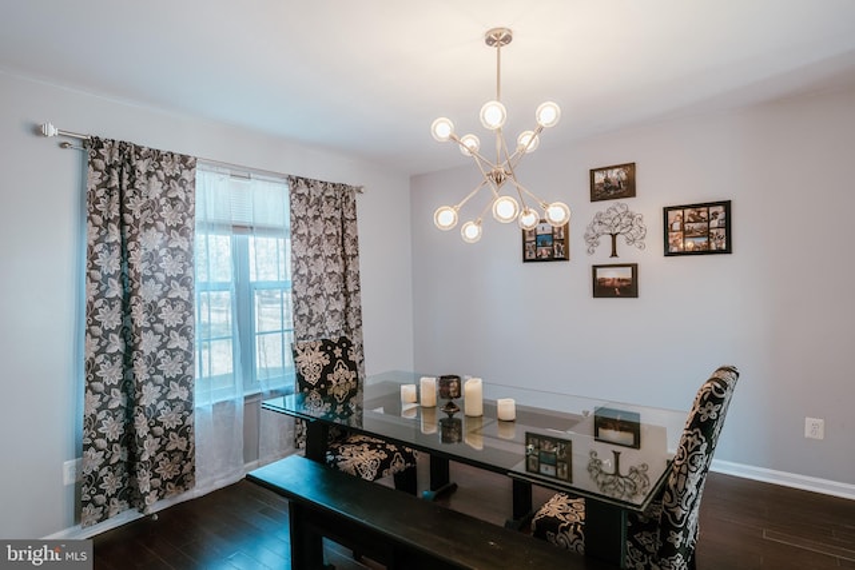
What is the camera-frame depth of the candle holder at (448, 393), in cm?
240.4
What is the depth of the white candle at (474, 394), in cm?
219.3
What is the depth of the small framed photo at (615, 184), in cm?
344.3
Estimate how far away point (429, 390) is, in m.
2.363
